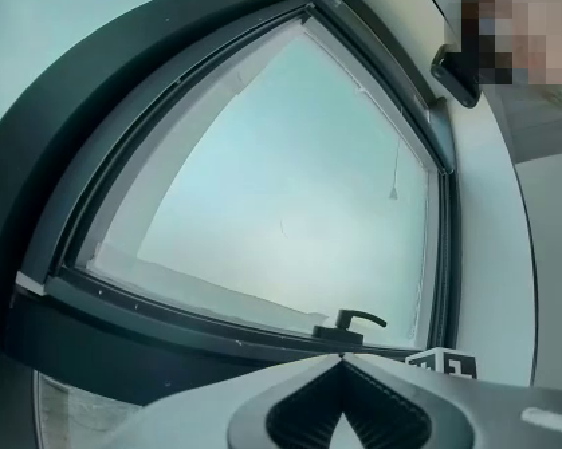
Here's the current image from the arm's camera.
<question>How far is the point at (365,85) located from the point at (331,271)? Answer in cm. Roughly is fine.</question>
<answer>roughly 61 cm</answer>
<question>How far back from the lens is the point at (227,278)? Answer in cm. Roughly is fine.</question>
<answer>roughly 29 cm</answer>
<question>please estimate depth for the point at (200,95)
Answer in cm. Roughly is fine.</question>
<answer>roughly 32 cm</answer>
<question>Which is farther away in this picture, the point at (285,330) or the point at (490,278)?</question>
<answer>the point at (490,278)</answer>
<question>Tell me the distance from the camera to the point at (365,85). Answer in cm. Roughly is fine.</question>
<answer>roughly 57 cm</answer>
